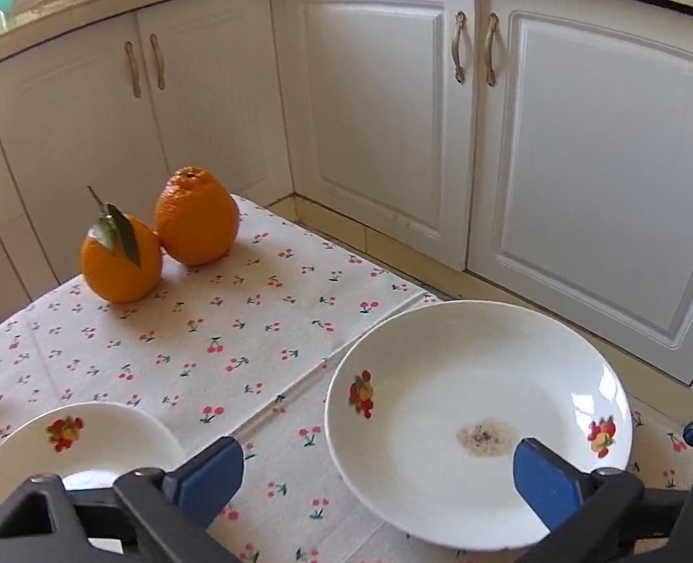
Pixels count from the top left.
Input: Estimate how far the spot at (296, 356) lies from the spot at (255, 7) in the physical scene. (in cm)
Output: 111.0 centimeters
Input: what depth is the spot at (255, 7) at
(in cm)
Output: 110.8 centimeters
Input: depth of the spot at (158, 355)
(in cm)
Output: 35.9 centimeters
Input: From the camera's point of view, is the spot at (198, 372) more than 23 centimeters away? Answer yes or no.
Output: yes
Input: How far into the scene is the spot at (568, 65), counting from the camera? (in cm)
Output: 69.5 centimeters
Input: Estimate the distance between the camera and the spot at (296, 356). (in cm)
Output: 34.9 centimeters
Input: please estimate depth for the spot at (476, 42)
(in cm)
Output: 79.0 centimeters
